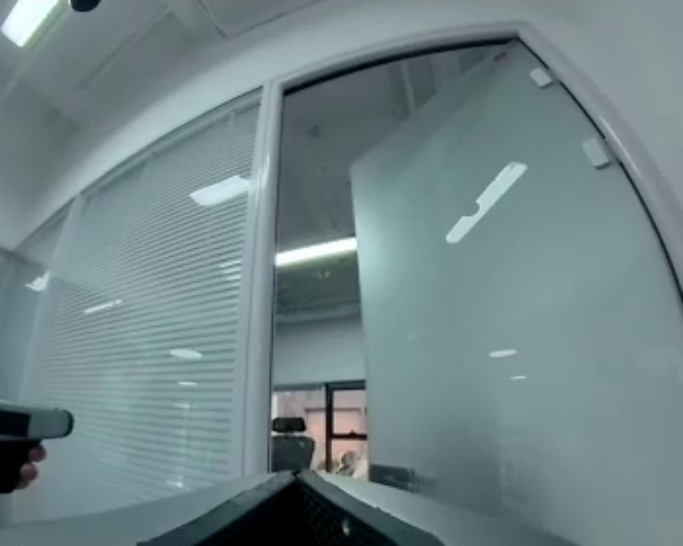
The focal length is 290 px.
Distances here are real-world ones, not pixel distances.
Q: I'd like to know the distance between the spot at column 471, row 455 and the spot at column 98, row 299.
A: 1226 mm.
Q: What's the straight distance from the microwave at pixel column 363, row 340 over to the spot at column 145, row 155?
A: Not in frame.
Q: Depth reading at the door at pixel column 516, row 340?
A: 622 mm.
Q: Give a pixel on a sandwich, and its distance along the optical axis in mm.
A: No sandwich in view.
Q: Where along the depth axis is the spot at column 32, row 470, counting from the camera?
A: 130 mm.
